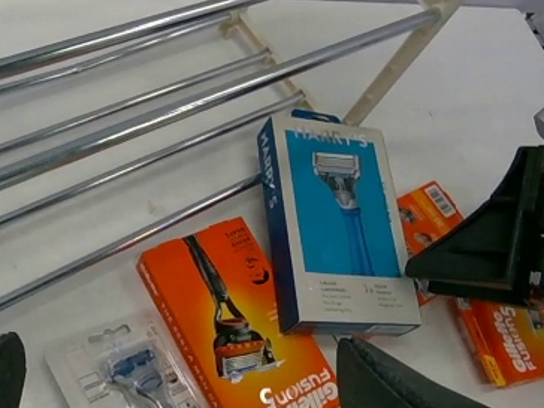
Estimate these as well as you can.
if the orange pack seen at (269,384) stays where it is, does the gripper have to go left to line up with it?
a. No
b. Yes
a

Hey, if I nudge the gripper 30 centimeters forward, are the fingertips going to end up past the orange pack?
a. Yes
b. No
a

